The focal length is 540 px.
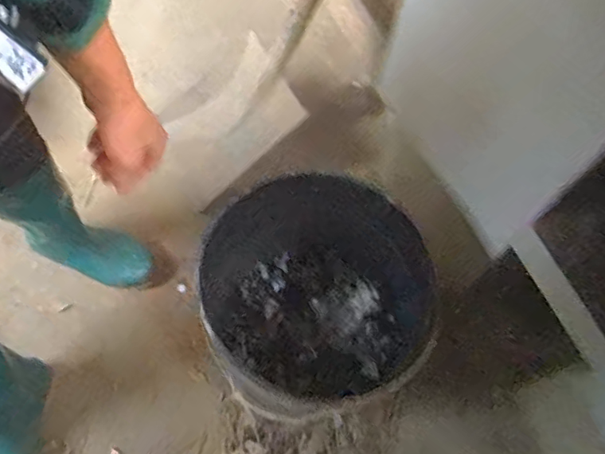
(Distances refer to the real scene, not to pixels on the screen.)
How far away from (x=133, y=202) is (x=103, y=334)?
0.840ft

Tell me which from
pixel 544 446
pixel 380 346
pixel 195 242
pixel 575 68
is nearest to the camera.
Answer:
pixel 575 68

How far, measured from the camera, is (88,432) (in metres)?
0.858

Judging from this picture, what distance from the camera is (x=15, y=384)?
776mm

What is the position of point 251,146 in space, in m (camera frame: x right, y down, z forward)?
(-0.097, -0.153, 1.021)

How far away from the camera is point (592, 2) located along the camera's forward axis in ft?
1.558

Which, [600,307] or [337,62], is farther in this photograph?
[337,62]

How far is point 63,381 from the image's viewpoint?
89.2 cm

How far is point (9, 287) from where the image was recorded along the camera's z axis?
0.939m

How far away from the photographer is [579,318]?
2.059ft

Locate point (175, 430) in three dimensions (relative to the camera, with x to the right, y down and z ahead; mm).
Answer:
(-206, 330, 871)

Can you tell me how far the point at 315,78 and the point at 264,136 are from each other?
25.5 centimetres

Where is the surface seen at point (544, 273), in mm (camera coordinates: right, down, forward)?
(295, 57, 656)

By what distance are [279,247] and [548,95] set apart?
0.491 m

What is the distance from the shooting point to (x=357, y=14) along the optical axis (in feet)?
3.512

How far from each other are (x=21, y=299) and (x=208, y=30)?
71.0 centimetres

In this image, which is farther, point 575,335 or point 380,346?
point 380,346

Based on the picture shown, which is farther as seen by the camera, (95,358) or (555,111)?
(95,358)

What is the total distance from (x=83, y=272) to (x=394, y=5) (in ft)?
3.177

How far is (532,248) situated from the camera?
66.2 centimetres

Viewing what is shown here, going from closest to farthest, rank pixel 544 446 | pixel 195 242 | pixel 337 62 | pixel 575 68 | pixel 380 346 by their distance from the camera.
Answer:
pixel 575 68, pixel 380 346, pixel 544 446, pixel 195 242, pixel 337 62

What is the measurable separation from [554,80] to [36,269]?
87.3 cm

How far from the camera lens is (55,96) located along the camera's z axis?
1018 millimetres
